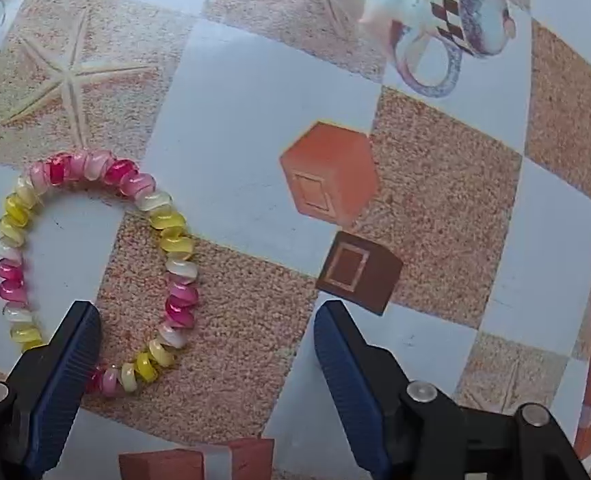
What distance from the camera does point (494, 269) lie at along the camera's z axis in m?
0.144

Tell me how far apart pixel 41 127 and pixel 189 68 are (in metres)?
0.051

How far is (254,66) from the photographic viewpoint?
0.124 metres

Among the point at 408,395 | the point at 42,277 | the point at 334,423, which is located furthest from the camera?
the point at 334,423

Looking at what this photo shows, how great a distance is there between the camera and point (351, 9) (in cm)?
13.0

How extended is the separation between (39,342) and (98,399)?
27mm

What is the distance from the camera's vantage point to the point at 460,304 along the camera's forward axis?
5.56 inches

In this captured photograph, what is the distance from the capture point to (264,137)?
0.125m

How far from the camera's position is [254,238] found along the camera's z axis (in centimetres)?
12.5

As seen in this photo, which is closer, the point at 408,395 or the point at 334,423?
the point at 408,395

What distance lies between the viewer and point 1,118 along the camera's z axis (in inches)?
4.22

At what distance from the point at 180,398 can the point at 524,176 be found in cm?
14.6

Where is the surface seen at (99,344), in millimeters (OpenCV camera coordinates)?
(-56, 32, 111)

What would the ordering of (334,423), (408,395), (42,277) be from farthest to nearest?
(334,423) → (42,277) → (408,395)

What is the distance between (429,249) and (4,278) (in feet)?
0.456

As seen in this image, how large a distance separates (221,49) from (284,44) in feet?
0.068

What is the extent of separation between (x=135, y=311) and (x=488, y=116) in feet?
0.459

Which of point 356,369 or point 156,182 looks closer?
point 356,369

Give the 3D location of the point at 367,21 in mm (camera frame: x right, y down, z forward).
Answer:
(28, -74, 132)

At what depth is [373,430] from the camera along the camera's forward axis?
7.3cm

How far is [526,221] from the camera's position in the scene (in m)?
0.147

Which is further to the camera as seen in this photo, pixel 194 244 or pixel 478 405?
pixel 478 405

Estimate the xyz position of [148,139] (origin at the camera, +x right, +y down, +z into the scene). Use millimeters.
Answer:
(-43, -30, 118)
